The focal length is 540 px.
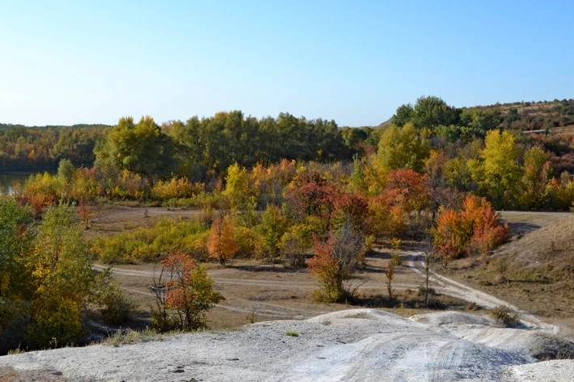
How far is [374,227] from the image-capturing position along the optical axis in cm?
4879

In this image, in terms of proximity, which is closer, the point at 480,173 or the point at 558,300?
the point at 558,300

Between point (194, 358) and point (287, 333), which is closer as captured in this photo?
point (194, 358)

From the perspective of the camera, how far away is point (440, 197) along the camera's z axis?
5090 cm

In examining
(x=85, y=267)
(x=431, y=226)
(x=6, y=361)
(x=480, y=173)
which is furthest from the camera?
(x=480, y=173)

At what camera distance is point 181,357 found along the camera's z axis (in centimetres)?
1543

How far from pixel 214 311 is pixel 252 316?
214 inches

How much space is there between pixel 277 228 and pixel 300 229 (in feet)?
7.27

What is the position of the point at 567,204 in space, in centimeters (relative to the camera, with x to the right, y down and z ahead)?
(2884, 143, 5553)

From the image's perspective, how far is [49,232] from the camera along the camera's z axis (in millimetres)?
25799

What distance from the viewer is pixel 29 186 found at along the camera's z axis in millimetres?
68334

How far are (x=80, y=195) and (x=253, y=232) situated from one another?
31779 millimetres

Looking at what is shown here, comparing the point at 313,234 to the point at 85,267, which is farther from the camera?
the point at 313,234

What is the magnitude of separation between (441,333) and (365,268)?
1875cm

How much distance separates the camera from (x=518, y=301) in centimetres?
3191

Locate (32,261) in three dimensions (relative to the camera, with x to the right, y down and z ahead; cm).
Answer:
(-1194, 328, 2512)

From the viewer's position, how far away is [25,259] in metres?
23.6

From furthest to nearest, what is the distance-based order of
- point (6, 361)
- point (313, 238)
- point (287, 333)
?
point (313, 238) → point (287, 333) → point (6, 361)

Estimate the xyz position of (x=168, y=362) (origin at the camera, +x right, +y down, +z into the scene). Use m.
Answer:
(-3.28, 4.76, 14.88)

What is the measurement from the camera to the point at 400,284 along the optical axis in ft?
118

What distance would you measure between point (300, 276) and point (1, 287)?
21.5 m

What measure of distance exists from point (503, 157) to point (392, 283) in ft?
81.2

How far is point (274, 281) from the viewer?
125 ft
